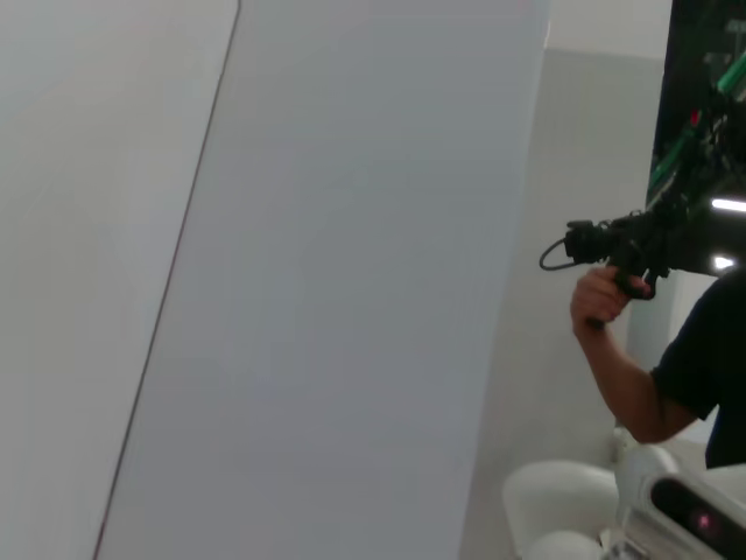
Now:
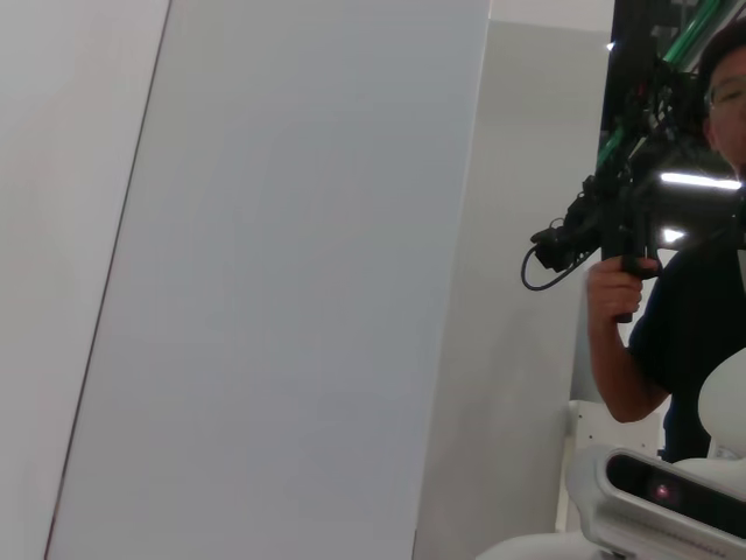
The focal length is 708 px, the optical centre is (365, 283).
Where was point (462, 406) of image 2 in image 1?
[503, 432]
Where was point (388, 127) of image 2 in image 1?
[440, 154]
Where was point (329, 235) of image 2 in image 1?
[378, 258]
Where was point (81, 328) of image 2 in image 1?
[137, 342]
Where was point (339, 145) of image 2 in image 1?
[391, 170]
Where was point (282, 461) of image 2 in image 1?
[326, 480]
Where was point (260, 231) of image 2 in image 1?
[311, 253]
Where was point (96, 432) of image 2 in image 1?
[147, 443]
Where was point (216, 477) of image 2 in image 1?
[261, 493]
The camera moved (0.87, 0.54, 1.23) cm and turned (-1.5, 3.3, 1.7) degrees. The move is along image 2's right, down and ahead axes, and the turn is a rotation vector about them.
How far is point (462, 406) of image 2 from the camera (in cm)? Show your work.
In image 1: (503, 432)
Lens distortion: small
With the camera's turn undone = (503, 432) rotated by (1.5, -3.3, -1.7) degrees = (465, 408)
Parallax in x = 465 - 462 = 3 px, too small to triangulate
Depth ~ 155.4 cm
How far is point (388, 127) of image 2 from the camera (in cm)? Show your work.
In image 1: (440, 154)
Lens distortion: small
With the camera's turn undone = (440, 154) rotated by (1.5, -3.3, -1.7) degrees = (395, 134)
Parallax in x = 395 - 388 = 7 px, too small to triangulate
Depth ~ 82.3 cm
